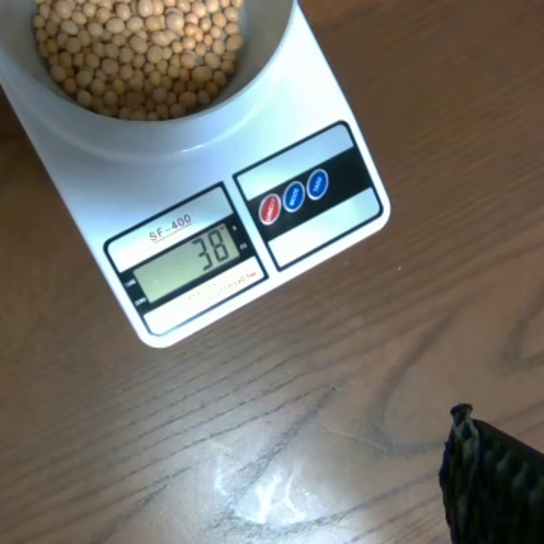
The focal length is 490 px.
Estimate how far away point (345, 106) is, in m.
0.26
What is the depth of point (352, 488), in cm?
27.8
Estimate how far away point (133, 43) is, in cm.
21.1
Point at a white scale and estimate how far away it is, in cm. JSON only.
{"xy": [221, 197], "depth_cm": 24.7}
